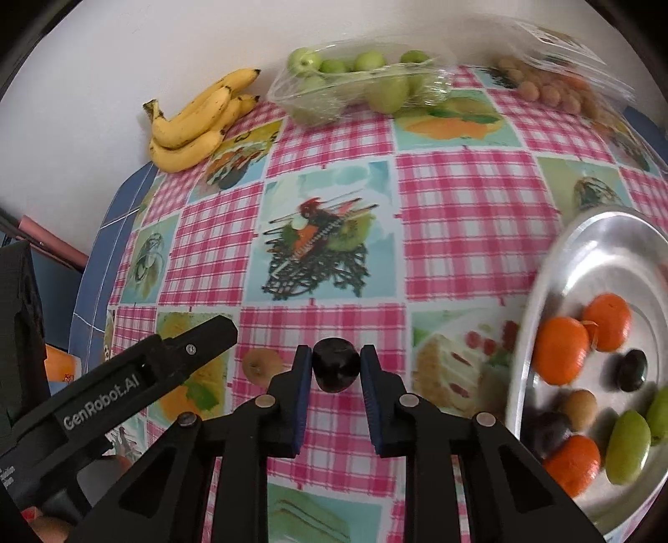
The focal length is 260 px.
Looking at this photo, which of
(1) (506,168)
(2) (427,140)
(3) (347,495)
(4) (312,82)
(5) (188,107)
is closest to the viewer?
(3) (347,495)

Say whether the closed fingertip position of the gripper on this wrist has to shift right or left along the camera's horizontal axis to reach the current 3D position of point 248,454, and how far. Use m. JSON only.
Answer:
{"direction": "left", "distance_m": 0.023}

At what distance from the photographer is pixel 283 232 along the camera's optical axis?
202 mm

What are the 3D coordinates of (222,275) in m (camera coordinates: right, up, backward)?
(-0.097, 0.011, -0.211)

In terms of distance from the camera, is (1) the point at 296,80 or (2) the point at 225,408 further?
(1) the point at 296,80

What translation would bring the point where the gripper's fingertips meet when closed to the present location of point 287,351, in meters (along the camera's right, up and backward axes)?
(-0.032, -0.007, -0.039)

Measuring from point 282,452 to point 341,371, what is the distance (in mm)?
56

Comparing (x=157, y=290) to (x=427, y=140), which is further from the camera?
(x=157, y=290)

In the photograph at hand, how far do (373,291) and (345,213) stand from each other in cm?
6.6

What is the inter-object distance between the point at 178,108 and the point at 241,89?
0.14m

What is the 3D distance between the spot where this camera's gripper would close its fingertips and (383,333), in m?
0.04

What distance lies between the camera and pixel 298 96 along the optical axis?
0.18 metres

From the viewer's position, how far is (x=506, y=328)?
4.96 inches

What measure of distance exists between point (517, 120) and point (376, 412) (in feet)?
0.90

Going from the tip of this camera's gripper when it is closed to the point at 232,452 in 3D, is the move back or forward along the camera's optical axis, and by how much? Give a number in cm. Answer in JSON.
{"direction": "back", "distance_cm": 7.7}

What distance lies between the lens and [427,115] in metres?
0.20

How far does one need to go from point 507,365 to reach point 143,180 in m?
0.64

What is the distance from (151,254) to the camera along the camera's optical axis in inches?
10.73

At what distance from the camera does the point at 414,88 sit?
0.553 feet

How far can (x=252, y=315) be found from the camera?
0.19 metres

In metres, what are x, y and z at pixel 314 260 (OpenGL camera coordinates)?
(-0.014, 0.019, -0.184)

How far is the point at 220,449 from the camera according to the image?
0.06 meters

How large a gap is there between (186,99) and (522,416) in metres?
0.54

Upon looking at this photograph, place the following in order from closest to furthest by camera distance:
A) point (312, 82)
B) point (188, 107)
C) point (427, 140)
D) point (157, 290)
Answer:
point (427, 140) < point (312, 82) < point (157, 290) < point (188, 107)

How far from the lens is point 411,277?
0.16 m

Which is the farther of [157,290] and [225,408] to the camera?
[157,290]

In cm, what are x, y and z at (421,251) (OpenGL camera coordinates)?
(5.7, 2.3, -16.0)
